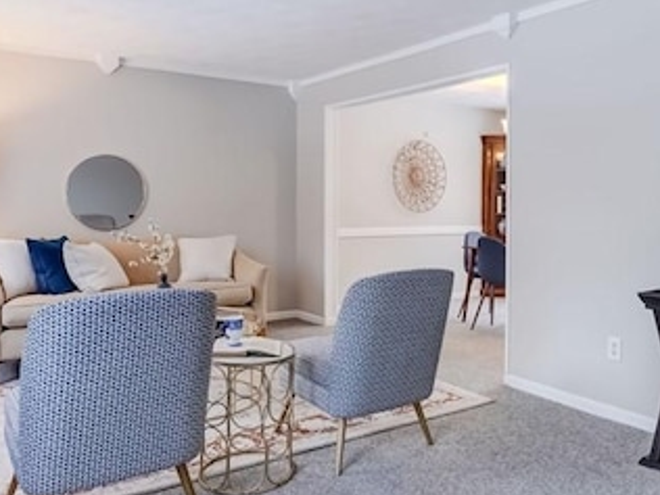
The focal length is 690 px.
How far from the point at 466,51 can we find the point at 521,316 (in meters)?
1.72

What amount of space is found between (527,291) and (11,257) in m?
3.27

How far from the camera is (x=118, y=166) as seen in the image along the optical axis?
560 centimetres

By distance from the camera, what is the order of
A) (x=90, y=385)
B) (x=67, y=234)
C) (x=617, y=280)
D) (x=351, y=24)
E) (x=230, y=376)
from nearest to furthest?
(x=90, y=385) → (x=230, y=376) → (x=617, y=280) → (x=351, y=24) → (x=67, y=234)

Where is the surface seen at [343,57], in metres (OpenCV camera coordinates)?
(0.12, -1.45, 5.27)

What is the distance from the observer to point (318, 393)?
292 cm

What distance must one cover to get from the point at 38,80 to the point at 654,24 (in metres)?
4.24

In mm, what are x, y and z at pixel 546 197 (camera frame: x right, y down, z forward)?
(1232, -284, 3786)

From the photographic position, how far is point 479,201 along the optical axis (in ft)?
25.4

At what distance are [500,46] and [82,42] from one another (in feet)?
9.52

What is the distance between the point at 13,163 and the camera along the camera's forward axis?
17.1ft

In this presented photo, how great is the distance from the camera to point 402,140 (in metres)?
7.03

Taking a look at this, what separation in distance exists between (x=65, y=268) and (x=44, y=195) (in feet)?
2.72

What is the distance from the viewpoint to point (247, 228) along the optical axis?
6235 mm

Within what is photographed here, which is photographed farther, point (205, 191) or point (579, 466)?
point (205, 191)

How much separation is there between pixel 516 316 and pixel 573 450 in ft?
3.62

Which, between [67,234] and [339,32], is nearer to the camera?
[339,32]

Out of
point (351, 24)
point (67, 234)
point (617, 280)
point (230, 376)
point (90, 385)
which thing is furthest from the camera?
point (67, 234)

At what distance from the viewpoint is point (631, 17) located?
3301 millimetres

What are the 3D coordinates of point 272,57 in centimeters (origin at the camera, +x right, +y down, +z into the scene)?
(-42, -145, 534)

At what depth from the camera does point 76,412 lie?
2.12 meters

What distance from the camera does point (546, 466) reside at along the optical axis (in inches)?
112

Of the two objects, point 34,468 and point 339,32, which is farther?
point 339,32
